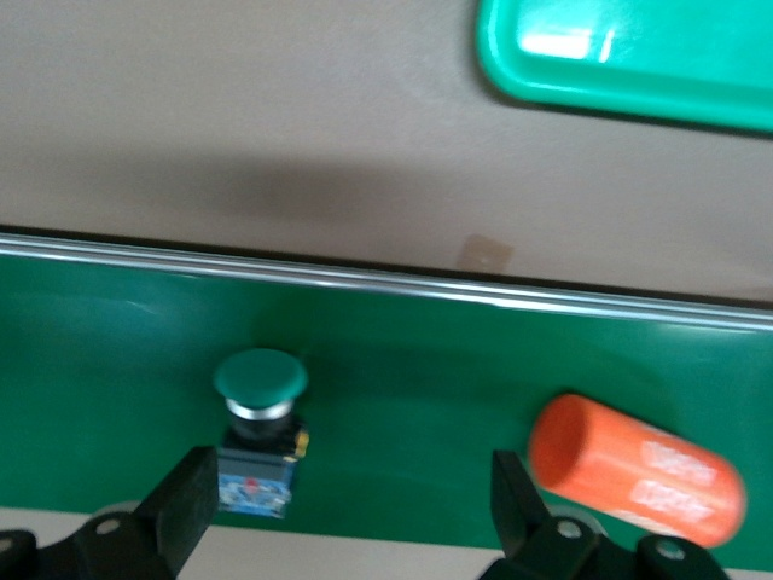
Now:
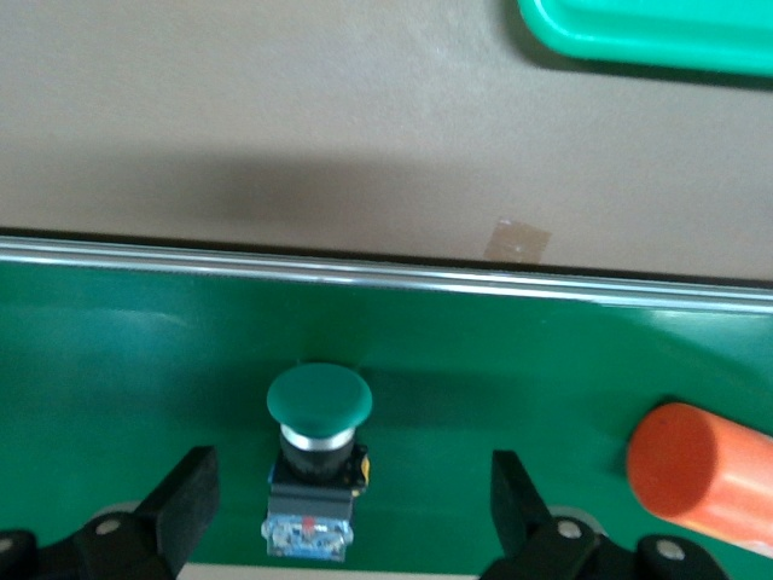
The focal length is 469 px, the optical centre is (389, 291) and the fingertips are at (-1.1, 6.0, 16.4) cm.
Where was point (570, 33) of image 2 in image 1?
[522, 80]
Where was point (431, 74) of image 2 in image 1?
[409, 108]
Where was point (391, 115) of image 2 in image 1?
[374, 142]
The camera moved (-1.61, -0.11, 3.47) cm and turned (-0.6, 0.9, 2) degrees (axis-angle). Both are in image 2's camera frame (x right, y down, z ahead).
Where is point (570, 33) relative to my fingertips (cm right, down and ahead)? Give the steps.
In image 1: (522, 80)
Lens distortion: small
With the camera's turn undone = (522, 80) rotated by (0.6, -0.9, -2) degrees = (507, 71)
Parallax in x = 507 - 570 = -63 px
Pixels from centre = 507 - 389 = 118 px
Depth = (focal length * move right - pixels from centre * move ahead) / parallax = (469 * (-1.61) - 118 * 3.47) / (-63) = (-755.09 - 409.46) / (-63) = -1164.55 / (-63) = 18.5 cm
Right of the camera: about 7.2 cm
Down from the camera: about -10.4 cm
From the fingertips = (right, down, depth) - fingertips = (7.2, -10.4, 18.5) - (-1.1, 6.0, 16.4) = (8.3, -16.4, 2.1) cm
Between the fingers? no
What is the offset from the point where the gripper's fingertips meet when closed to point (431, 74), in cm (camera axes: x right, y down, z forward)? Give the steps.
In image 1: (409, 108)
Lens distortion: small
With the camera's turn undone = (409, 108) rotated by (0.6, -0.9, -2) degrees = (395, 102)
Parallax in x = 395 - 431 = -36 px
Pixels from centre = 395 - 389 = 6 px
Depth = (focal length * move right - pixels from centre * move ahead) / parallax = (469 * (-1.61) - 6 * 3.47) / (-36) = (-755.09 - 20.82) / (-36) = -775.91 / (-36) = 21.6 cm
Right of the camera = (x - centre x) * depth / focal length = (431 - 389) * 21.6 / 469 = 1.9 cm
Down from the camera = (y - centre y) * depth / focal length = (74 - 291) * 21.6 / 469 = -10.0 cm
From the fingertips = (right, down, depth) - fingertips = (1.9, -10.0, 21.6) - (-1.1, 6.0, 16.4) = (3.0, -16.0, 5.2) cm
Between the fingers? no
